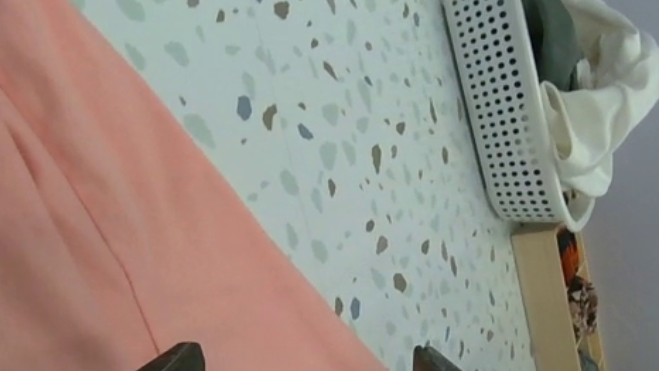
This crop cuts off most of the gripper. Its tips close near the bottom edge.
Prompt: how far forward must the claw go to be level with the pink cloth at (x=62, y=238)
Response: 7.7 cm

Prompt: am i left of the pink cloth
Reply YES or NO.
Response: NO

